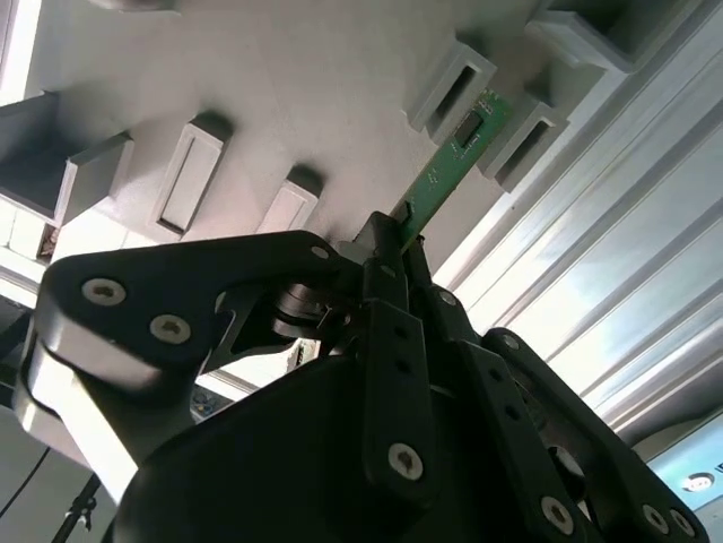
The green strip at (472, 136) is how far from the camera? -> 14.2 cm.
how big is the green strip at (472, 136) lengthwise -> 5.1 cm.
